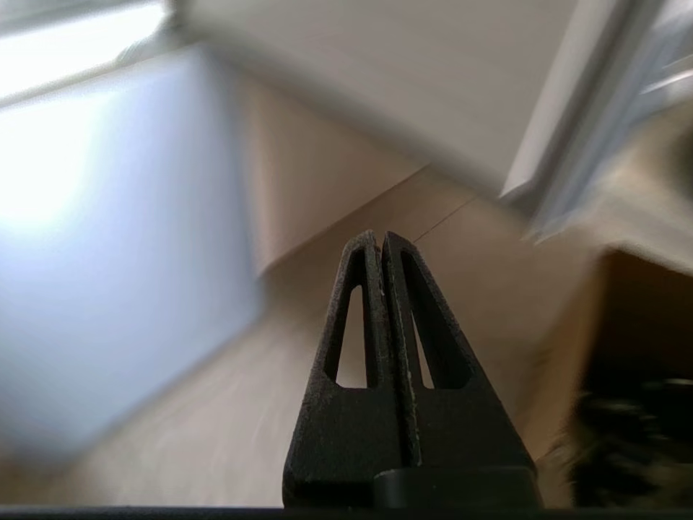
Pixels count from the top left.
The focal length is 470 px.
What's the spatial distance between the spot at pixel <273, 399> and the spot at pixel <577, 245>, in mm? About 1152 mm.
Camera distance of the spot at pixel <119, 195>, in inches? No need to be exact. About 29 in.
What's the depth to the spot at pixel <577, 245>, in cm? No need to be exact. About 162 cm.
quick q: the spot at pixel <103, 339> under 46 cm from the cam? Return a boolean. False
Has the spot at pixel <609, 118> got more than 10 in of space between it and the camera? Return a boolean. True
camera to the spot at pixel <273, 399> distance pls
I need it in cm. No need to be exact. About 118 cm.
